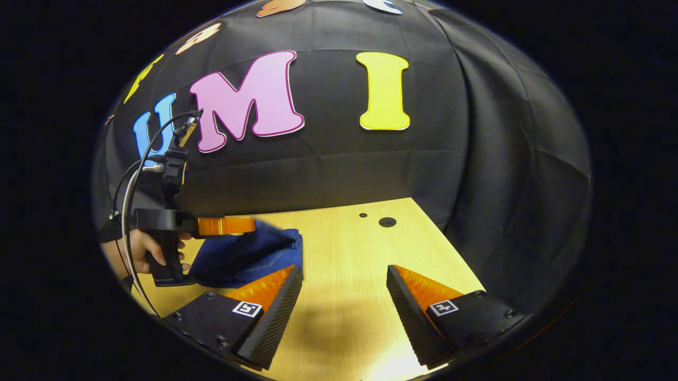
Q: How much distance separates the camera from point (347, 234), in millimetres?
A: It's about 473 mm away.
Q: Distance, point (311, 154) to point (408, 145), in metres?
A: I'd say 0.29 m.
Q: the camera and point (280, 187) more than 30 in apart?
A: nope
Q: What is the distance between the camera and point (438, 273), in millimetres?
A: Approximately 294 mm.
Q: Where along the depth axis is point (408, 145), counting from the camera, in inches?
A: Around 18 in.
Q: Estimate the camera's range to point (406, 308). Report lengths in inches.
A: Its depth is about 3 in.
